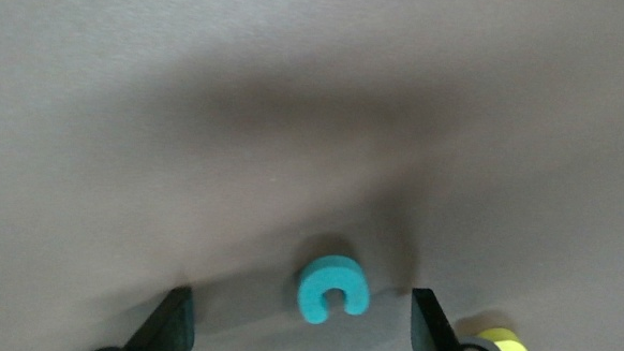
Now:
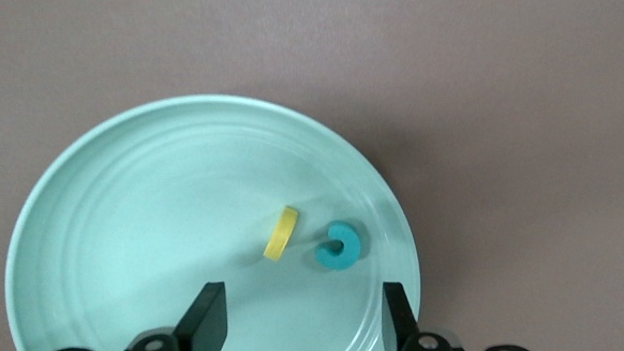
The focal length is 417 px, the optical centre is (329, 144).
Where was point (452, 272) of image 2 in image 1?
out of view
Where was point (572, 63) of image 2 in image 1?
[45, 107]
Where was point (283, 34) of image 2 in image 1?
out of view
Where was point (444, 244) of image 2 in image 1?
out of view
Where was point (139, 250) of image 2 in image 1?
out of view
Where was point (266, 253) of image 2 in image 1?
out of view
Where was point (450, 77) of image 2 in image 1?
out of view
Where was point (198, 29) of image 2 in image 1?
out of view
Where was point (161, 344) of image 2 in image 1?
on the gripper
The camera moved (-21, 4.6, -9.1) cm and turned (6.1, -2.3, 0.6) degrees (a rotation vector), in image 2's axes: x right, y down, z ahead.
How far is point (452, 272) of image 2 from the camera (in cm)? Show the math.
Match in image 1: out of view, so can't triangulate
Depth ≈ 23.1 cm
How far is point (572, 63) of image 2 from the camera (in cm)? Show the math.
Match in image 1: (45, 107)
Lens distortion: small
With the camera's turn undone = (45, 107) rotated by (-6.1, 2.3, -0.6) degrees = (70, 155)
Disparity in x = 70 − 572 = -502 px
Pixels from centre = 70 − 329 = -259 px
Depth = (focal length × move right − pixels from centre × move ahead) ÷ disparity = (417 × (-21) − (-259) × (-9.1)) ÷ (-502) = (-8757 − 2356.9) ÷ (-502) = -11113.9 ÷ (-502) = 22.1 cm
